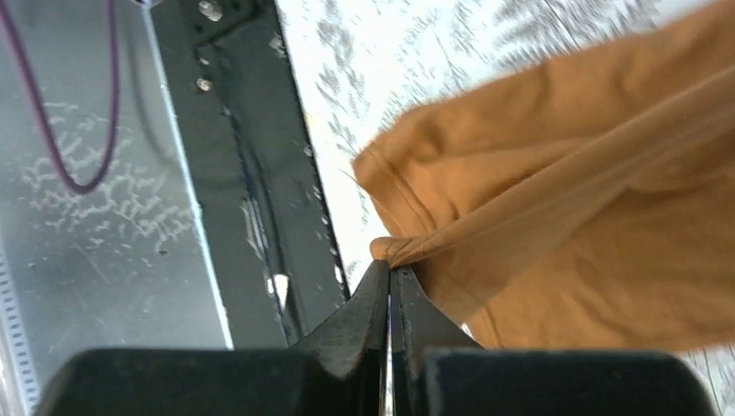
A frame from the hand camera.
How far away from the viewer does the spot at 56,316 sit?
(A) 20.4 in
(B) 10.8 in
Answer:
(A)
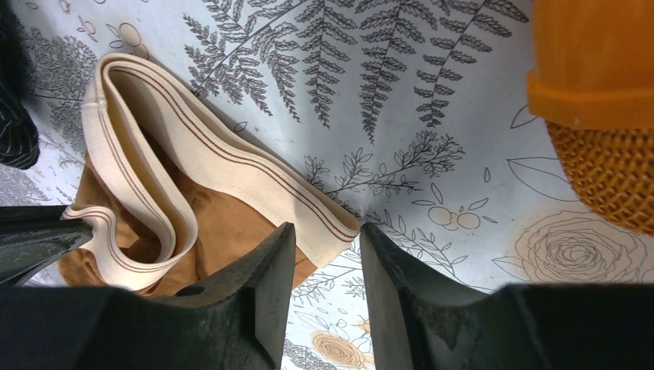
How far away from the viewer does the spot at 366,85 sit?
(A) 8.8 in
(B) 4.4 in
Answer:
(B)
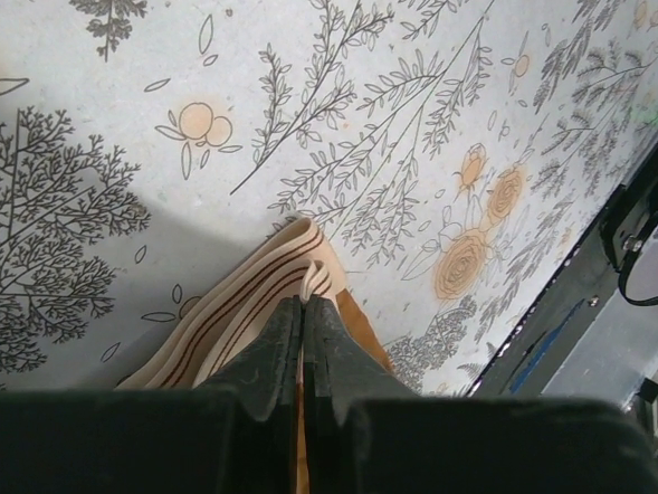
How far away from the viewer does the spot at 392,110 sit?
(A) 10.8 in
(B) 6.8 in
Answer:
(B)
